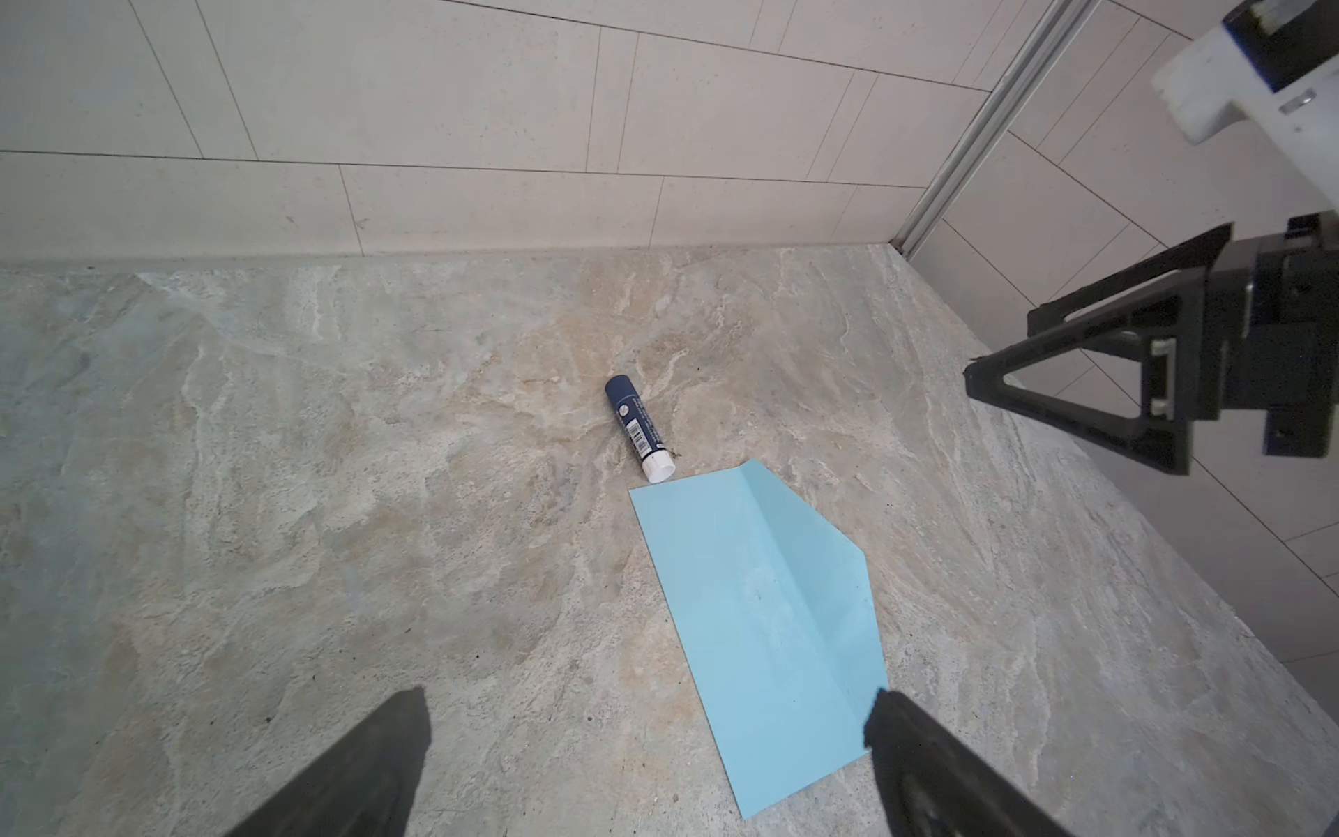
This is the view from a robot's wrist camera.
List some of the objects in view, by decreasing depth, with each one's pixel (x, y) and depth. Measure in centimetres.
1. dark blue glue stick: [657, 464], 38.4 cm
2. light blue paper: [771, 606], 36.2 cm

